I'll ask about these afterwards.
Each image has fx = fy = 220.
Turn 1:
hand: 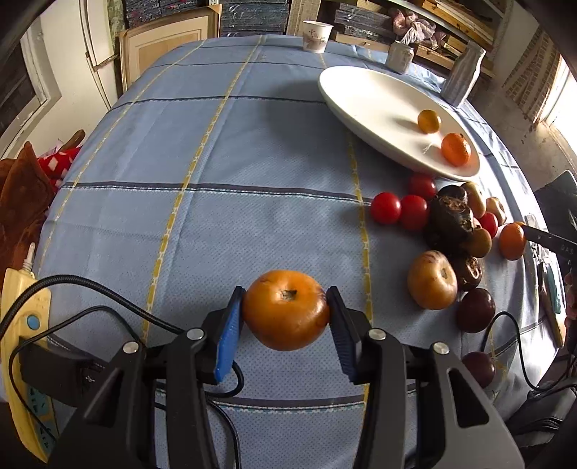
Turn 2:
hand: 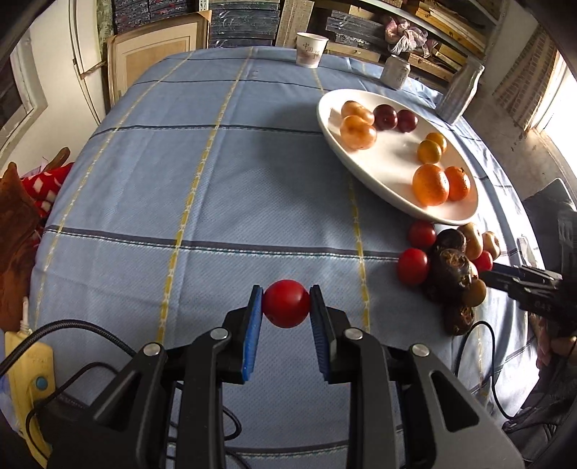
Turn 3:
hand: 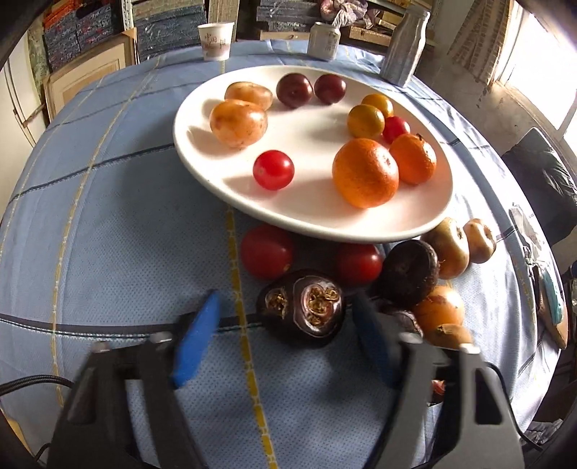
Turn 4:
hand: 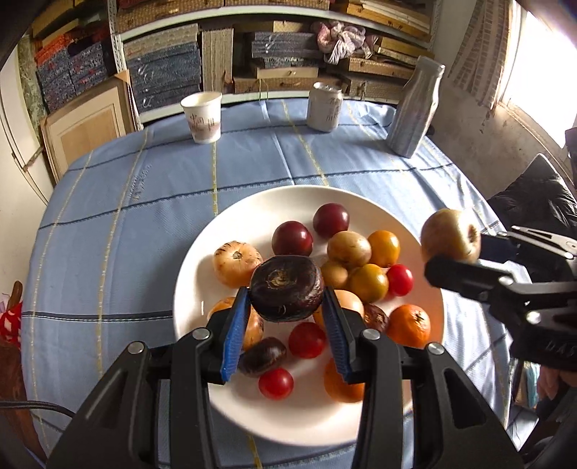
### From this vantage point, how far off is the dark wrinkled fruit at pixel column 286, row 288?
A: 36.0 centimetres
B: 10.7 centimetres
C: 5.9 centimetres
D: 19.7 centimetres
B

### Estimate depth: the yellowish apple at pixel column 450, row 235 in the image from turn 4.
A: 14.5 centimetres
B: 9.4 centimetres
B

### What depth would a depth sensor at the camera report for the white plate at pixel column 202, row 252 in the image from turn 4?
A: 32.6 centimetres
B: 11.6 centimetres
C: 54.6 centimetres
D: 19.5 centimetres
D

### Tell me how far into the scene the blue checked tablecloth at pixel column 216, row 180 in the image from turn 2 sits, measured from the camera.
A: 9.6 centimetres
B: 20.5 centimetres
B

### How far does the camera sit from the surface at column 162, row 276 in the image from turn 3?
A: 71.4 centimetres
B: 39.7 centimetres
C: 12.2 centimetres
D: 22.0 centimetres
C

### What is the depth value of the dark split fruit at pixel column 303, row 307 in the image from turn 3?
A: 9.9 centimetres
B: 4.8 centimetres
A

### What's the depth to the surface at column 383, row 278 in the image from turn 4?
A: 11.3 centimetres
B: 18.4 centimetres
B

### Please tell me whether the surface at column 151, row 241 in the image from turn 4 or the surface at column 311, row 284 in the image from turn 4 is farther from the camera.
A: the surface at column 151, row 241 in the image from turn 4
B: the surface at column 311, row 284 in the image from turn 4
A

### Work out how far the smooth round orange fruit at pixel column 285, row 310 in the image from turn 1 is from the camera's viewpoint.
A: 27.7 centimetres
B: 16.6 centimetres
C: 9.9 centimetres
C

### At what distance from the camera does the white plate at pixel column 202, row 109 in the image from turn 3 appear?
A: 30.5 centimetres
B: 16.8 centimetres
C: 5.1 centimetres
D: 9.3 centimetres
B

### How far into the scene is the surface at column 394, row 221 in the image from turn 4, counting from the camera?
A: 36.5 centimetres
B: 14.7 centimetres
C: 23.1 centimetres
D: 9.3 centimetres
C

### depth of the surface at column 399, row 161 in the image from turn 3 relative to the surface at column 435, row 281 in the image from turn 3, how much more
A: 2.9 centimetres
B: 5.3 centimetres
B

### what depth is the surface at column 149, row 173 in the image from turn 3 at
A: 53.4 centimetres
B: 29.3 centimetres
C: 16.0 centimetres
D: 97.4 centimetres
C

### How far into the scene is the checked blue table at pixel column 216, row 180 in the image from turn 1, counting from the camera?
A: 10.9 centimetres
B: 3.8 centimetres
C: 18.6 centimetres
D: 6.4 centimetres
C

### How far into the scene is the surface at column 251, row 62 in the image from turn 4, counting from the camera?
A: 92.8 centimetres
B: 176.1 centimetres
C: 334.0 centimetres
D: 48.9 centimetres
A

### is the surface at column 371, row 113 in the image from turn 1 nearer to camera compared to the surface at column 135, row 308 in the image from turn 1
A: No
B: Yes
A

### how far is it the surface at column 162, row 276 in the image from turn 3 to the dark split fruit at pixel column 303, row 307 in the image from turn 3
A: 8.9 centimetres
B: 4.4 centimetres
A

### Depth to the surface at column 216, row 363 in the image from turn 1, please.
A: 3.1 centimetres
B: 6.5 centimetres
B

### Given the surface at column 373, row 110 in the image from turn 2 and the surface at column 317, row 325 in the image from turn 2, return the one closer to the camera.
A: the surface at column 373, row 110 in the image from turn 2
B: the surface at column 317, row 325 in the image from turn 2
B

